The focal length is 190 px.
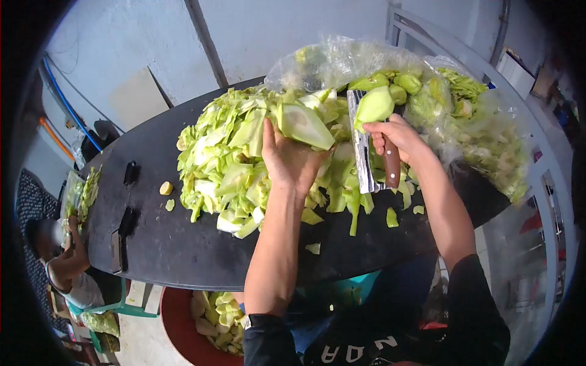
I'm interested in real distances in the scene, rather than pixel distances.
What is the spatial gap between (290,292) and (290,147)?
0.25 meters

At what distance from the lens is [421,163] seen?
0.924 feet

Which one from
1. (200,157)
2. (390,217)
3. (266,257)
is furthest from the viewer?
(200,157)

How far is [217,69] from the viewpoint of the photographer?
1.09m

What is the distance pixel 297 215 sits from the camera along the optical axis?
0.29 m

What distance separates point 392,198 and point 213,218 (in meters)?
0.41

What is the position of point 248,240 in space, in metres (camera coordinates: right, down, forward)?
(-0.111, 0.125, 0.371)

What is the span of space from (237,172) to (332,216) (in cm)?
21.5

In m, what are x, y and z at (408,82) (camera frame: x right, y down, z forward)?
(0.331, -0.307, 0.447)

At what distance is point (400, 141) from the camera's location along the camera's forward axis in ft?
0.94

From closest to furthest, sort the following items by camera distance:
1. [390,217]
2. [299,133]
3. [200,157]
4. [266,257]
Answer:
[266,257] → [299,133] → [390,217] → [200,157]

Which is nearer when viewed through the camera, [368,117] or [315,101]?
[368,117]

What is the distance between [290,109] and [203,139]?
0.23 meters

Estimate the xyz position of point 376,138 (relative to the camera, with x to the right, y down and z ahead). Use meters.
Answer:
(0.141, -0.081, 0.324)

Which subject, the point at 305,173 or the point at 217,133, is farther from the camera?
the point at 217,133

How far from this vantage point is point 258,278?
262mm

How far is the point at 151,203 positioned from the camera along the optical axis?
17.52 inches

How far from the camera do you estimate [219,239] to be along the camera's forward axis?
1.232 ft

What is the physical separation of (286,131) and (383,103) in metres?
0.19

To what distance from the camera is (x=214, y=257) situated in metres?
0.35

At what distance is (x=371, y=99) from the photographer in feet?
1.04

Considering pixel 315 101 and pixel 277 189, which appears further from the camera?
pixel 315 101

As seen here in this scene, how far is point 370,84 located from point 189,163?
56.2cm
